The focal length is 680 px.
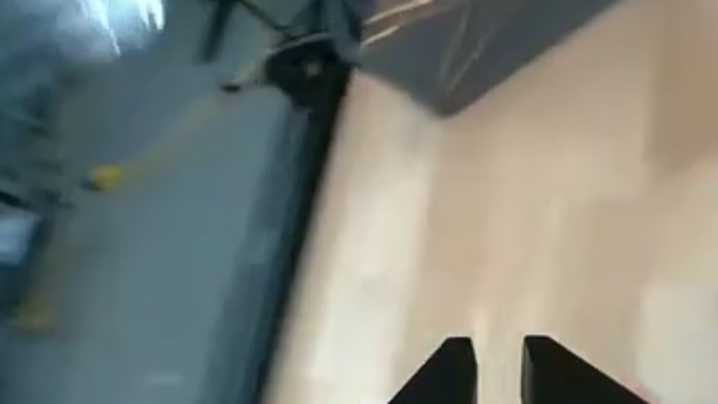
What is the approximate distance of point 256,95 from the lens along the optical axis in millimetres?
2484

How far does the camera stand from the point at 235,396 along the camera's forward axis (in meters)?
0.435

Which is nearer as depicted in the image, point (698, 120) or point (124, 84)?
point (698, 120)

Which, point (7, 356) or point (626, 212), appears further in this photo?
point (7, 356)

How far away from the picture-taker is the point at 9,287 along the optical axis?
3.212m

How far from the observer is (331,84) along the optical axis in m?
0.530

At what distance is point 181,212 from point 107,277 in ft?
1.435

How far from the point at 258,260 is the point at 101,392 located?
2049 millimetres

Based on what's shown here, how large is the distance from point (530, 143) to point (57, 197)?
333.2 centimetres

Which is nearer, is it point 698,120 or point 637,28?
point 698,120

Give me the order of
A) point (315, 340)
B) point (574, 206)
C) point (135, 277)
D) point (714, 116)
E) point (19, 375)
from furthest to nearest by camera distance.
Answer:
point (19, 375)
point (135, 277)
point (315, 340)
point (574, 206)
point (714, 116)

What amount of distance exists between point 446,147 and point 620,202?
0.131 meters

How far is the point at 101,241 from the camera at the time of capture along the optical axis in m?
2.804

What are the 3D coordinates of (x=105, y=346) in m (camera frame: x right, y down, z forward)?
(-0.869, 0.504, 2.416)

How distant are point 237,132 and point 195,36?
842 millimetres

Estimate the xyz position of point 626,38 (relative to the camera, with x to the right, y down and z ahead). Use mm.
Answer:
(150, -91, 370)

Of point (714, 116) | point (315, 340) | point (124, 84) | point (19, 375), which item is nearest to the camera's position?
point (714, 116)

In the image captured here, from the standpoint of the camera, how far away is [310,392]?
41.3 cm

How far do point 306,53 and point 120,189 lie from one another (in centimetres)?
255.4

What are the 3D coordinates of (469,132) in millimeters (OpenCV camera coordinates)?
(70, -43, 420)

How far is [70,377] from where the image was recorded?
2.491m

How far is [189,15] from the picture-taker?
3.260 meters

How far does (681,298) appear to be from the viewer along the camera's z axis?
11.12 inches
